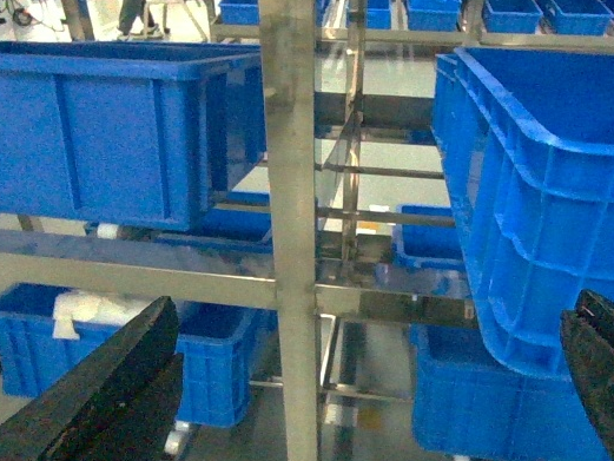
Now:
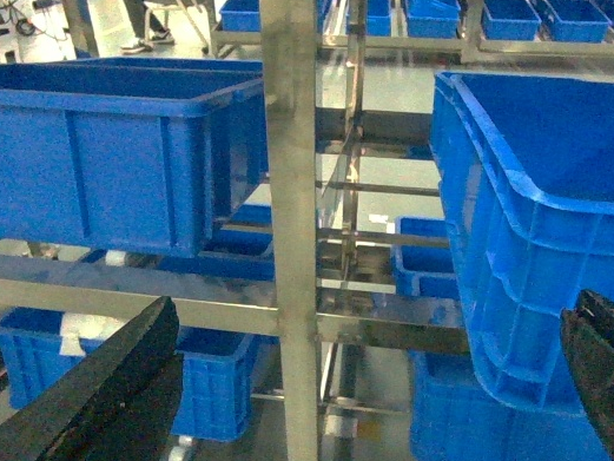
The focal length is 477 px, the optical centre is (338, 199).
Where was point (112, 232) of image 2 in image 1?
[103, 203]
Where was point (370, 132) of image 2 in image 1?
[371, 117]
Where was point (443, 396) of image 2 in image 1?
[446, 379]
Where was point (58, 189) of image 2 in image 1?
[48, 158]
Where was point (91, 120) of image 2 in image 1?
[81, 85]
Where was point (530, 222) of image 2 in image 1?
[545, 169]
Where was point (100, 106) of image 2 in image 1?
[91, 69]
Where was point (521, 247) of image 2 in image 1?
[534, 200]
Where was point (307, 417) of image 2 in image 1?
[306, 397]
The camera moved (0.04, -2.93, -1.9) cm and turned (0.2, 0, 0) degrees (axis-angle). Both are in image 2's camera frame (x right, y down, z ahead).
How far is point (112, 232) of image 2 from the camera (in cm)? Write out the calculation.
In image 1: (103, 203)
Lens distortion: small
Without the rotation = (103, 203) rotated by (-0.2, 0, 0) degrees = (103, 205)
Disparity in y = 205 − 232 = -27 px
Pixels from centre = 205 − 199 = 6 px
Depth = (focal length × move down − pixels from centre × move ahead) / disparity = (477 × (-2.93) − 6 × (-1.9)) / (-27) = (-1397.61 − (-11.4)) / (-27) = -1386.21 / (-27) = 51.3 cm
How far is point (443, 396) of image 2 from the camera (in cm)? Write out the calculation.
In image 1: (446, 379)
Lens distortion: small
Without the rotation = (446, 379) rotated by (-0.2, 0, 0) degrees = (446, 381)
Disparity in y = 381 − 396 = -15 px
Pixels from centre = 381 − 199 = 182 px
Depth = (focal length × move down − pixels from centre × move ahead) / disparity = (477 × (-2.93) − 182 × (-1.9)) / (-15) = (-1397.61 − (-345.8)) / (-15) = -1051.81 / (-15) = 70.1 cm
